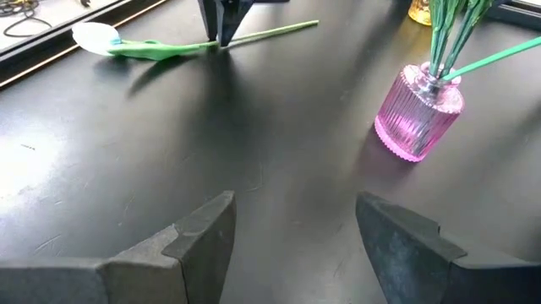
Between the white-bud flower located at 152,46 and the surface at 413,172, how far is it? No need to be exact. Tell me briefly.
=> approx 32 centimetres
I want to know how far the surface at 443,128 is from the camera. No need to be exact. Tell me briefly.
=> Its depth is about 23 centimetres.
Estimate the camera's range to the surface at 499,131. No need to be exact. Tell me briefly.
=> It's roughly 31 centimetres from the lens.
So how far away from us is the white-bud flower located at 152,46 in this picture? No need to be exact. Tell me briefly.
=> Maybe 33 centimetres.
Check which of the surface at 351,29 and the surface at 184,165 is farther from the camera. Tell me briefly.
=> I think the surface at 351,29.
Please tell me the depth of the surface at 413,172 as seen from the camera. No need to be exact. Tell me briefly.
=> It's roughly 26 centimetres from the lens.
Give the depth of the surface at 527,184 relative to the camera. No need to be exact. Tell me briefly.
=> That's 26 centimetres.
How far is the surface at 139,176 from me, looking through this camera? No need to be exact. Tell me briefly.
=> The depth is 23 centimetres.
